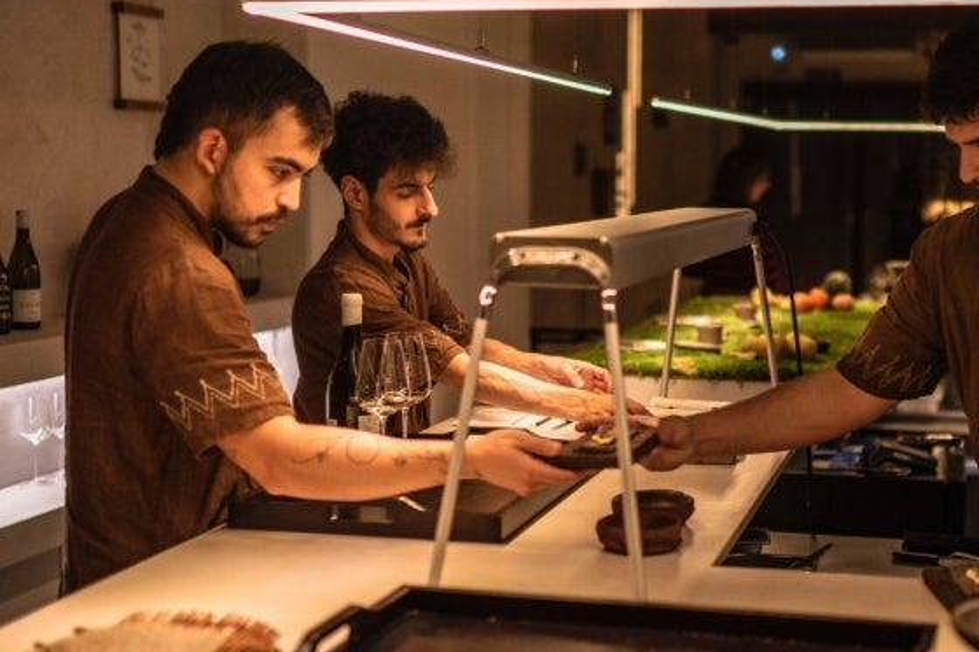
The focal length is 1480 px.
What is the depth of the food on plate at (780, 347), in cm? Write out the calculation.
Opposite edges: (738, 346), (818, 346)
Actual size ~ 31.1 cm
Size in the image = 818 - 738 = 80 px
Distance = focal length * actual size / size in the image = 1480 * 31.1 / 80 = 575.4 cm
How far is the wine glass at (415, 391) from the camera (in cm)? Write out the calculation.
Opposite edges: (416, 333), (418, 431)
Actual size ~ 18.7 cm
Size in the image = sqrt((418 - 416)**2 + (431 - 333)**2) = 98 px
Distance = focal length * actual size / size in the image = 1480 * 18.7 / 98 = 282.4 cm
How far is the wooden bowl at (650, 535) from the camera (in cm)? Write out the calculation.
Opposite edges: (595, 533), (684, 538)
Actual size ~ 15.7 cm
Size in the image = sqrt((684 - 595)**2 + (538 - 533)**2) = 89 px
Distance = focal length * actual size / size in the image = 1480 * 15.7 / 89 = 261.1 cm
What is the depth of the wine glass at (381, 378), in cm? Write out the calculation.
Opposite edges: (385, 334), (385, 434)
Actual size ~ 18.6 cm
Size in the image = 434 - 334 = 100 px
Distance = focal length * actual size / size in the image = 1480 * 18.6 / 100 = 275.3 cm
